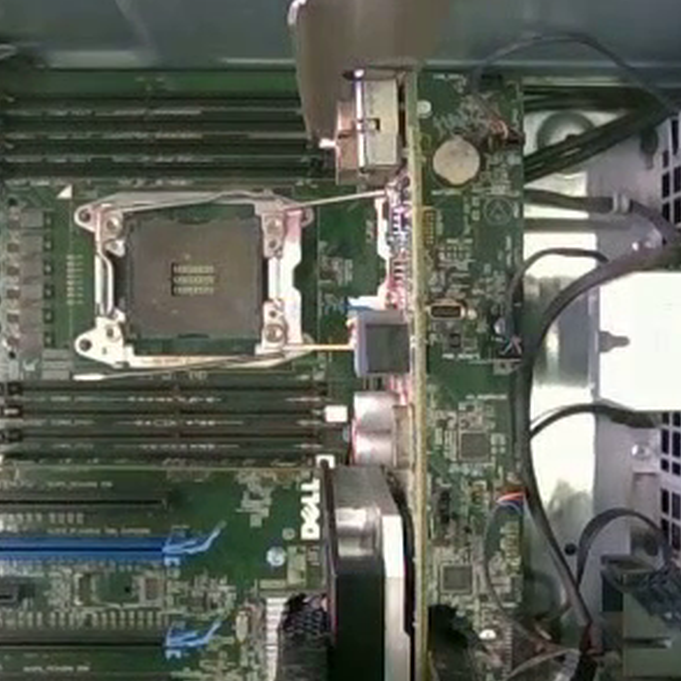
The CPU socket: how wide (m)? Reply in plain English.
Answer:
I'd say 0.085 meters.
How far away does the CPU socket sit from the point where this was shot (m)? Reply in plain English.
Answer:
Maybe 0.394 meters.
